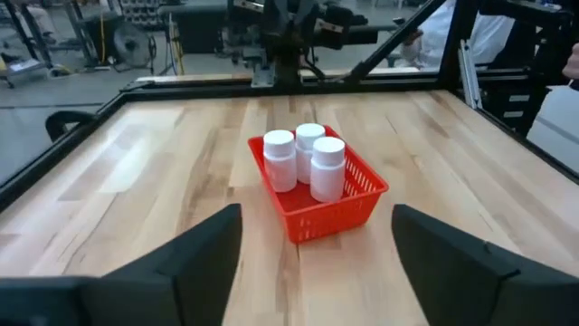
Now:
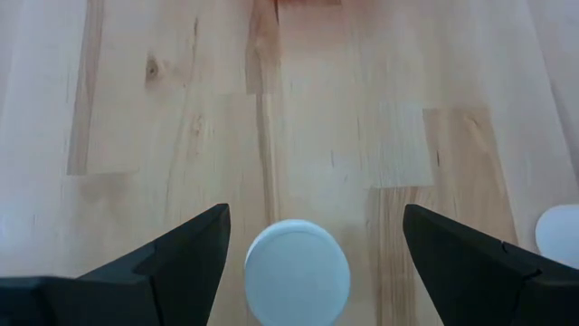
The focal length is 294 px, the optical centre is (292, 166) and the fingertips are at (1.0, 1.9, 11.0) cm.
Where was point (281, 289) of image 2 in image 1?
out of view
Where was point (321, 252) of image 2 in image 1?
out of view
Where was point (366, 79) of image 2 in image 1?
[367, 302]
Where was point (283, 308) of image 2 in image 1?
out of view
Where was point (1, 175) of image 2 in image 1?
out of view
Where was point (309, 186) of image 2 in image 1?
out of view
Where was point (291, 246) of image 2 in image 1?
out of view
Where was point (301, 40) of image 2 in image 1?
[316, 272]
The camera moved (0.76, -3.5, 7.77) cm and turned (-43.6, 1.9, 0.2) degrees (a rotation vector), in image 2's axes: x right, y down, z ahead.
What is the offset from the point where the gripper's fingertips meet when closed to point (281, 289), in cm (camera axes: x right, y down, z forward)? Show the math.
Match in image 1: out of view, so can't triangulate
Estimated depth ≈ 11.0 cm
Right of the camera = (x - centre x) × depth / focal length = (281 - 292) × 11.0 / 294 = -0.4 cm
Down from the camera = (y - centre y) × depth / focal length = (289 - 166) × 11.0 / 294 = 4.6 cm
Offset = (right, down, depth) - fingertips = (-0.4, 4.6, 11.0) - (1.0, 1.9, 11.0) = (-1.4, 2.7, 0.0) cm
Between the fingers? no
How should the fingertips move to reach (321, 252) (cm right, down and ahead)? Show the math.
Match in image 1: out of view, so can't triangulate
Estimated depth ≈ 11.0 cm
Right of the camera = (x - centre x) × depth / focal length = (321 - 292) × 11.0 / 294 = 1.1 cm
Down from the camera = (y - centre y) × depth / focal length = (252 - 166) × 11.0 / 294 = 3.2 cm
Offset = (right, down, depth) - fingertips = (1.1, 3.2, 11.0) - (1.0, 1.9, 11.0) = (0.1, 1.3, 0.0) cm
Between the fingers? maybe
